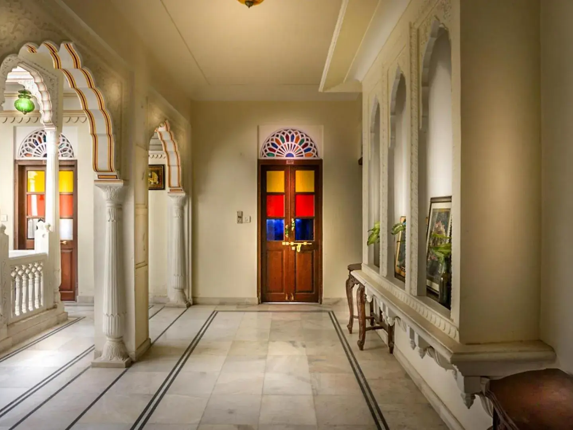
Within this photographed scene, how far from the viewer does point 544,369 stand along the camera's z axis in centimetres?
188

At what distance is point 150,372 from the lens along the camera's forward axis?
380 cm

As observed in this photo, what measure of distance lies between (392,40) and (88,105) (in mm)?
2816

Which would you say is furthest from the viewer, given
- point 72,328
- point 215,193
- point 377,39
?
point 215,193

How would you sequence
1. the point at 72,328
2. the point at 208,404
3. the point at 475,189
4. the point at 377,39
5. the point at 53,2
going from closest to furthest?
the point at 475,189 < the point at 53,2 < the point at 208,404 < the point at 377,39 < the point at 72,328

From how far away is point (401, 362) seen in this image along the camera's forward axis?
3935 millimetres

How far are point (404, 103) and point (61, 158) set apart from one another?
592 centimetres

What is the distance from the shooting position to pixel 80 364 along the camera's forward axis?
3.99 meters

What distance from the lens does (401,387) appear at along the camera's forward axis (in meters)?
3.42

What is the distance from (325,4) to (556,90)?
2.32 meters

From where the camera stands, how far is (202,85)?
6154mm

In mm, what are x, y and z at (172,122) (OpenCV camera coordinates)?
(-1640, -1331, 5601)

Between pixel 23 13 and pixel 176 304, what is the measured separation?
488 centimetres

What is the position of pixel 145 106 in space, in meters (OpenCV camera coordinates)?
(-1.56, -1.20, 4.33)

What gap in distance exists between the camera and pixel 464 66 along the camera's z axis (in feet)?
6.82

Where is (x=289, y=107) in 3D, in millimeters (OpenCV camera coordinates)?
(54, -1820, 6649)

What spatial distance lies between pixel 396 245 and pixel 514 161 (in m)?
1.94

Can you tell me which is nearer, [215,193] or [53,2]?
[53,2]

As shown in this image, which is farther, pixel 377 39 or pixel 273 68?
pixel 273 68

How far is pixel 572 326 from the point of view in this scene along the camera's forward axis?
1.82 metres

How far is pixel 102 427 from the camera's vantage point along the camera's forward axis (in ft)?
9.15

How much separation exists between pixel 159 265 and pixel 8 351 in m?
2.81

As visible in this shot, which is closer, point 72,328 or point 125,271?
point 125,271
